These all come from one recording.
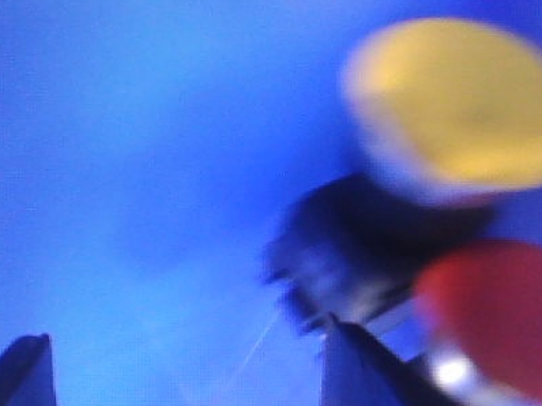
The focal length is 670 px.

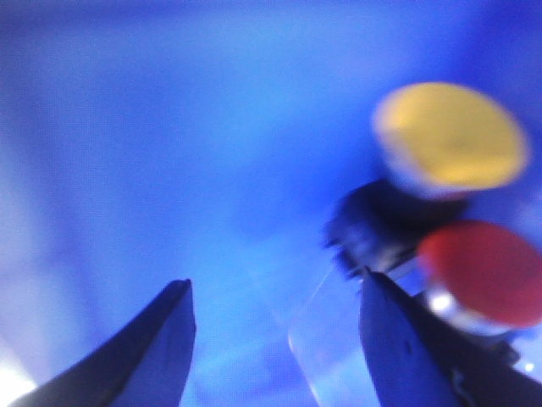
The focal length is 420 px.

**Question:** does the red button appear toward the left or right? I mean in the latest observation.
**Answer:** right

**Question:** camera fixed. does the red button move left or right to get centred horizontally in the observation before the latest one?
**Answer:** left

